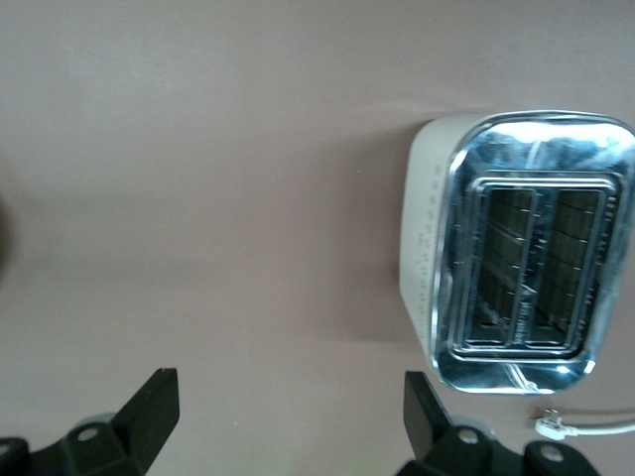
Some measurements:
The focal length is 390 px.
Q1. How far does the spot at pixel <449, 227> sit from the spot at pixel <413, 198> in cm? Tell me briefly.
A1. ~11.2cm

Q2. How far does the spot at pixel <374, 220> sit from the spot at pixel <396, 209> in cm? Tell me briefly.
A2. ~3.0cm

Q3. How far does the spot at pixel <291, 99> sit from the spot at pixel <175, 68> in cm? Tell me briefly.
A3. ~13.8cm

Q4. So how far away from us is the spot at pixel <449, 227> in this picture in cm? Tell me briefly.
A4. 30.6cm or so.

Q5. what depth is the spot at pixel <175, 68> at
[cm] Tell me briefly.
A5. Roughly 44.1cm.

